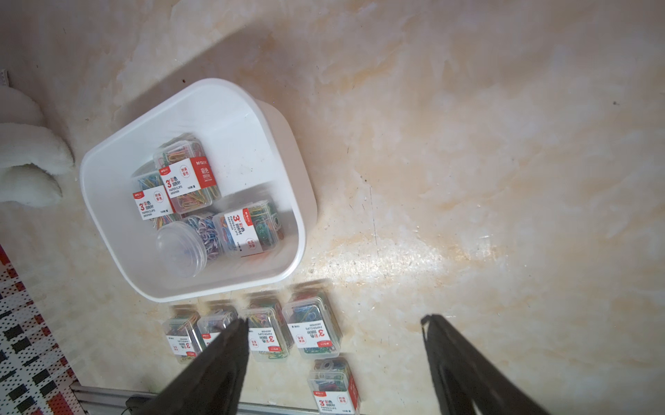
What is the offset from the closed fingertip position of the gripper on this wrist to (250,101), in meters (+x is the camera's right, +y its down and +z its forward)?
(-0.064, -0.124, 0.081)

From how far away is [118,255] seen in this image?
268 mm

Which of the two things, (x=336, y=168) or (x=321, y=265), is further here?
(x=321, y=265)

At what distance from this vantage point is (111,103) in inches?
11.76

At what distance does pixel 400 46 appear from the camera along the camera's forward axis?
0.19 m

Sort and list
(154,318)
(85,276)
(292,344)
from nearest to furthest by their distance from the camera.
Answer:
1. (292,344)
2. (154,318)
3. (85,276)

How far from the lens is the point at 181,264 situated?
0.830 ft

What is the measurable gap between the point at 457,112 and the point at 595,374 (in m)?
0.26

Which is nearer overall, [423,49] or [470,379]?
[470,379]

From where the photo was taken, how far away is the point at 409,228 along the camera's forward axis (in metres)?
0.23

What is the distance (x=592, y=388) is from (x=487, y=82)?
282 mm

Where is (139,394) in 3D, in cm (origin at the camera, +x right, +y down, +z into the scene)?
(-39.4, 35.8, 47.0)

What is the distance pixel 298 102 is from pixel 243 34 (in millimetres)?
83

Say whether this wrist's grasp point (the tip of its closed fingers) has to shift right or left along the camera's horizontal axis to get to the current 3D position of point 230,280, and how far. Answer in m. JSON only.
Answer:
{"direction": "left", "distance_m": 0.103}

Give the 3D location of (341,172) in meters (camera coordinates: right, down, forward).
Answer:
(0.008, -0.031, 0.234)

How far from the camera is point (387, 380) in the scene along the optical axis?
0.28 meters

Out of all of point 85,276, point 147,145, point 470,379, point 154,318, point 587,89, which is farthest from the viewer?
point 85,276

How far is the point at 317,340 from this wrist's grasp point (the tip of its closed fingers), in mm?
197

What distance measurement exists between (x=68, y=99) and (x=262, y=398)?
487mm

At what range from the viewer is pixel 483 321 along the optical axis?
0.23 metres

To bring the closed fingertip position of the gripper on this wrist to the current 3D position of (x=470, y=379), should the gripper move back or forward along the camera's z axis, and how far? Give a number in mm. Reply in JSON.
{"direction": "back", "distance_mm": 28}

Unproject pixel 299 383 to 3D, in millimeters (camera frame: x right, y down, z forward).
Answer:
(-48, 235, 328)

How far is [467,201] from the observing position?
0.21 metres

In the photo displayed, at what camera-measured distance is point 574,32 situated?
0.16 m

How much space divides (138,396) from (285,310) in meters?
0.47

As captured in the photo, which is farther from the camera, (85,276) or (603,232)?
(85,276)

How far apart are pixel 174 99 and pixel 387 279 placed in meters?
0.25
